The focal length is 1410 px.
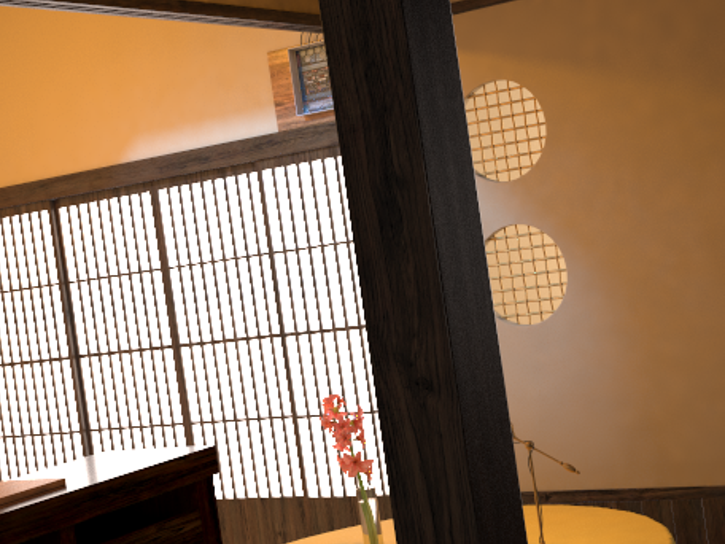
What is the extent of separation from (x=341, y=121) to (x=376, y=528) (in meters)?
2.53

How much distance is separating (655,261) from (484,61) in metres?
1.09

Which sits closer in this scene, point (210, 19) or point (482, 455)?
point (482, 455)

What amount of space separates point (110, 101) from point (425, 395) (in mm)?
5595

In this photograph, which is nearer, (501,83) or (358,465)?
(358,465)

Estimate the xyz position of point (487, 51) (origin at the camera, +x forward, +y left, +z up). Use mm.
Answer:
(5759, -513, 905)

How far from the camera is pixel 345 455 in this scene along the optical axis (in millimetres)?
3871

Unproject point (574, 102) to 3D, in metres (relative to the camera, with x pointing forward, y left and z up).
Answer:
(5.57, -0.84, 0.67)

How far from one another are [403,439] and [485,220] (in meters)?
4.34

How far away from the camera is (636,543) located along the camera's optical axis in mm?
3631

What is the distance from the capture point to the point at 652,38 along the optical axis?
5.37m

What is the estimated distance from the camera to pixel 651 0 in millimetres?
5363

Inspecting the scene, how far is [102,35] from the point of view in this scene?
6.87 metres

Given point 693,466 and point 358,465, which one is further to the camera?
point 693,466

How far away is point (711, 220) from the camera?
17.5 feet

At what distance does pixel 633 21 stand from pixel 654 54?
6.1 inches

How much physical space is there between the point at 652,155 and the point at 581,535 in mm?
2056

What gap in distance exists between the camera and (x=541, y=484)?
5819mm

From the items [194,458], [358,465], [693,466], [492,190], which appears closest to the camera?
[358,465]

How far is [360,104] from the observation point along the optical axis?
60.2 inches

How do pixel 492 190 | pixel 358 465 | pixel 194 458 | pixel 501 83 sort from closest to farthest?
pixel 358 465
pixel 194 458
pixel 492 190
pixel 501 83

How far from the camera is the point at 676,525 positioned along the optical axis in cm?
551

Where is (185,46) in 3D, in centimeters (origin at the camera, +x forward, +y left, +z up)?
(660, 83, 105)
